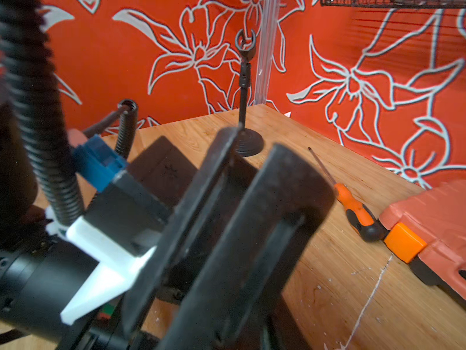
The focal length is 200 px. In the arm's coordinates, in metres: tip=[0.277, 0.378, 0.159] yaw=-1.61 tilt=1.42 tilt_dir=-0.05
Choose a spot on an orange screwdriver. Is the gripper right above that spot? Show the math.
Orange screwdriver: pixel (362, 220)
Where the gripper would land: below the picture
Error right in the picture ≈ 0.193 m
Error up in the picture ≈ 0.147 m
Picture right, in the arm's axes = (cos(yaw), sin(yaw)) = (cos(-1.61), sin(-1.61)) = (-0.039, -0.999)
Picture up, in the arm's axes = (-sin(yaw), cos(yaw)) = (0.999, -0.039)
Move = error right × picture right + error up × picture up = 0.193 × (-0.039, -0.999) + 0.147 × (0.999, -0.039) = (0.139, -0.199) m
Goal = tip + move = (0.277, 0.378) + (0.139, -0.199) = (0.416, 0.179) m
Length of the move = √(0.139² + (-0.199)²) = 0.243 m
Lined up (within 0.02 m)? 0.243 ≥ 0.02, so no
